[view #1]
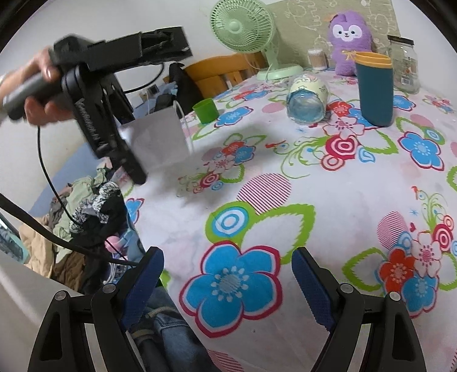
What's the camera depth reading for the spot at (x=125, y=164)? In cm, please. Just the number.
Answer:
19
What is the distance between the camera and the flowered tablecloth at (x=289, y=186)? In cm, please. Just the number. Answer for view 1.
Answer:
19
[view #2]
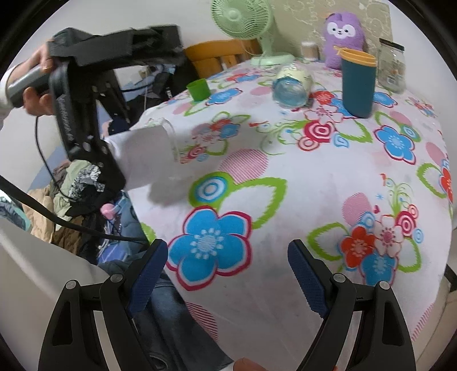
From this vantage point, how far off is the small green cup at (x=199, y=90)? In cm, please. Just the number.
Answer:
37
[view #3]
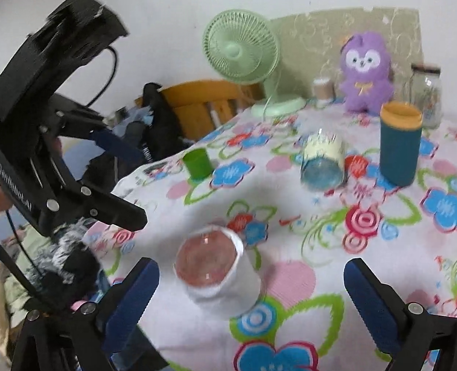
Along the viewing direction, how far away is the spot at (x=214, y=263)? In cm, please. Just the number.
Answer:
18
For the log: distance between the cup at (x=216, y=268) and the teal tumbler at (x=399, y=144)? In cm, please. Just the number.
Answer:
26
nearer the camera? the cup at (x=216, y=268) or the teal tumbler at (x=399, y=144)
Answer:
cup
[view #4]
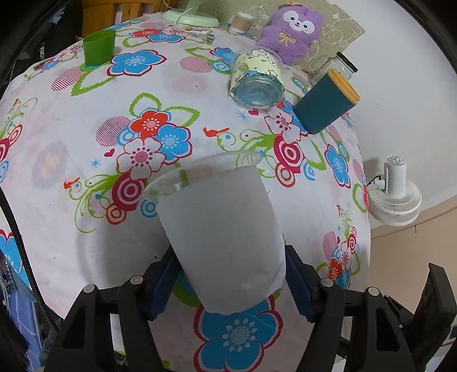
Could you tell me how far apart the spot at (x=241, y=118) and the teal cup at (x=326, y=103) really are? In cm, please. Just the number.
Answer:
13
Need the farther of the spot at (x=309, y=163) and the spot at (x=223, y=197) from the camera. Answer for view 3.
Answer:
spot at (x=223, y=197)
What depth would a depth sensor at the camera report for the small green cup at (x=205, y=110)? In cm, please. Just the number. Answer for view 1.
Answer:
40
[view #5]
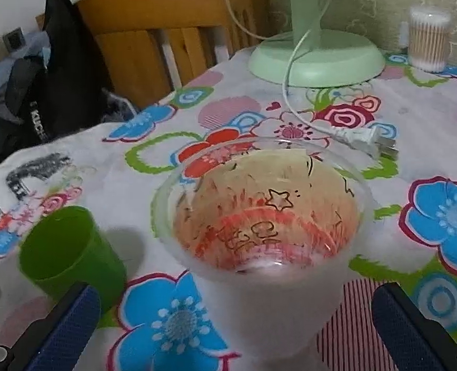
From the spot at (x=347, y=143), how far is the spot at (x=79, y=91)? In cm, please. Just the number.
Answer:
75
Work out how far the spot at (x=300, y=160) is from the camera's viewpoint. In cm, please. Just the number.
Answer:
13
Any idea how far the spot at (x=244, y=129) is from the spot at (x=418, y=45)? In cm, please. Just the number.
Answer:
25
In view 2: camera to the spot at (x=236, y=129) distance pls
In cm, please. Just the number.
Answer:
26
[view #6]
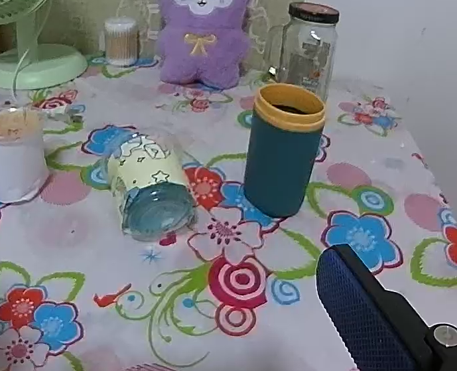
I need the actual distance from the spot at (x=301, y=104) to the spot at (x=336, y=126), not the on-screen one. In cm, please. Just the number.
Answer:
20
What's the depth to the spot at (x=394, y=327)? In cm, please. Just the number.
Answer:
8
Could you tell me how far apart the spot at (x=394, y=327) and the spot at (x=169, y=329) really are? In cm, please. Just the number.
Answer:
21
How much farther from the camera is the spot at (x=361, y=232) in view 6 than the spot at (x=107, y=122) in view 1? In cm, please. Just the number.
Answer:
22
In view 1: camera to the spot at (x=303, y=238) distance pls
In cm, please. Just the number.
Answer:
15
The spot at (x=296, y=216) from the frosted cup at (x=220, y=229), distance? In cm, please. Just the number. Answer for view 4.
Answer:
13
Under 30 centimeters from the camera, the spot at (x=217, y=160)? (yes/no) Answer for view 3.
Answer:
No.
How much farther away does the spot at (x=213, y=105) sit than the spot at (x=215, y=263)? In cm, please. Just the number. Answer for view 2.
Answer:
20
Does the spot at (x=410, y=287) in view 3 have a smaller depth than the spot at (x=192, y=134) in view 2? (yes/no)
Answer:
Yes.
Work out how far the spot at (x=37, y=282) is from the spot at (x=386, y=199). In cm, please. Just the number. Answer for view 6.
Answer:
35
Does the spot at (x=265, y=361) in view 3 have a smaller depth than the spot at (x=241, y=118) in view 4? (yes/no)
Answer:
Yes.
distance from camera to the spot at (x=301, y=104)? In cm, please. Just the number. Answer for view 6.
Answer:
35
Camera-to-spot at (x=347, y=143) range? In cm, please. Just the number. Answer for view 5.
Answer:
24
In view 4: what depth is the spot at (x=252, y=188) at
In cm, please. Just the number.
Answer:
9
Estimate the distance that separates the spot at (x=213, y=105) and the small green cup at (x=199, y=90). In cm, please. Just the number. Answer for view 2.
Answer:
7
